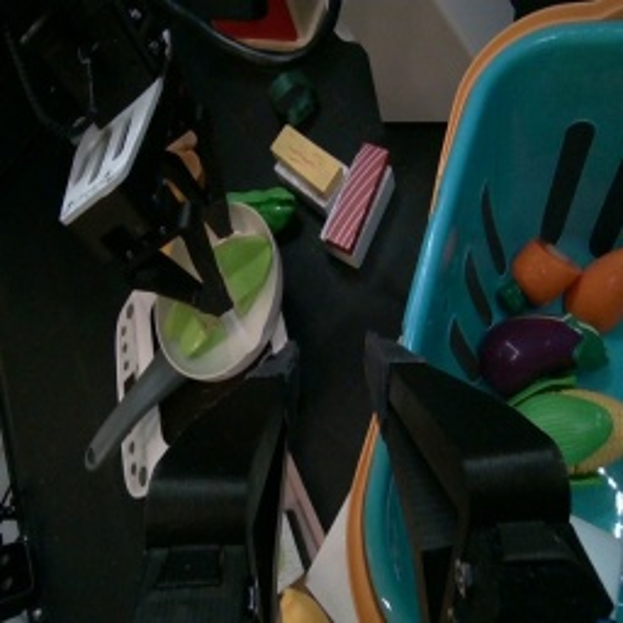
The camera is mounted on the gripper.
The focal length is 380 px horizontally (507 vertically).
### Are the camera and the starfruit near (200,322) more than 20 cm apart? Yes or no?
Yes

### For this image, determine the depth of the point at (259,45). [cm] No need to be exact.
46 cm

### Which is farther away in this picture, the point at (132,585) or the point at (45,349)?
The point at (45,349)

### depth check: the point at (259,152) vs the point at (191,531), which is farther
The point at (259,152)

### Is the point at (383,485) at a shallower depth than the point at (534,468)? Yes or no?
No

